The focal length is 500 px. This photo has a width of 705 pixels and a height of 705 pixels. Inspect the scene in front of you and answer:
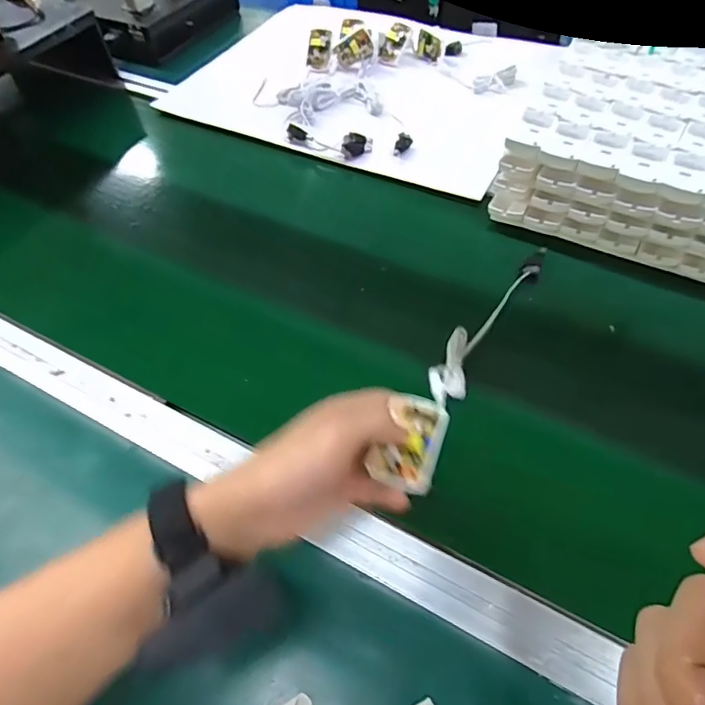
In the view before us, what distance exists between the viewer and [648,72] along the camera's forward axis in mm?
615

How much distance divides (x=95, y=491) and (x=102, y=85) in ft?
2.217

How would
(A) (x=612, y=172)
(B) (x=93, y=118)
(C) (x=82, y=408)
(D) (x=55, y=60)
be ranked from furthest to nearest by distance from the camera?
1. (B) (x=93, y=118)
2. (D) (x=55, y=60)
3. (A) (x=612, y=172)
4. (C) (x=82, y=408)

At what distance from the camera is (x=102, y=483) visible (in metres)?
0.410

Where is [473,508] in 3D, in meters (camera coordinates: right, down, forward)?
(0.123, 0.157, 0.505)

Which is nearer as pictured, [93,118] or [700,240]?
[700,240]

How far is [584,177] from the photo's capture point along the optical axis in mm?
510

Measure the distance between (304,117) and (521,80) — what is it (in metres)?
0.333

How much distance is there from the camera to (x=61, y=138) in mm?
777

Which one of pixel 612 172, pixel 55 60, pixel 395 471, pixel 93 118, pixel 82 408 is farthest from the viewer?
pixel 93 118

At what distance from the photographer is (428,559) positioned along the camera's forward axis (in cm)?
36.9

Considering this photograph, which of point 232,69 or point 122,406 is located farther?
point 232,69

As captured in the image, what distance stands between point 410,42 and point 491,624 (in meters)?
0.821

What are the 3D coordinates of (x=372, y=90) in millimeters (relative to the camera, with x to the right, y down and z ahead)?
(30, -386, 736)

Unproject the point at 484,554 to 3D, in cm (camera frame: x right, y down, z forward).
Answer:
(12.8, 19.5, 48.3)

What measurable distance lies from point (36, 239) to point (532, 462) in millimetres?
779

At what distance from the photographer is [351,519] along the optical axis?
0.376 meters

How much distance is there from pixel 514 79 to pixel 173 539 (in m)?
0.774

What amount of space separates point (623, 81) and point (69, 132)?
786 mm

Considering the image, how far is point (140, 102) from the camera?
2.710 feet

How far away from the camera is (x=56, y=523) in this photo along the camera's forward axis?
0.401m

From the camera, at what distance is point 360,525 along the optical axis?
37.8cm
